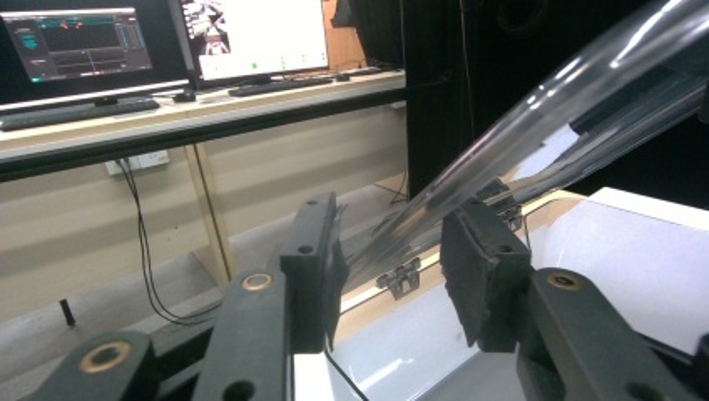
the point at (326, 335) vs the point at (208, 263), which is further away point at (208, 263)
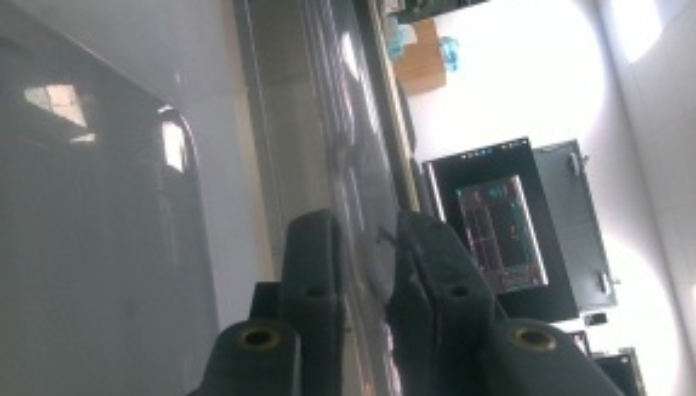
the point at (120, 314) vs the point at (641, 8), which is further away point at (641, 8)
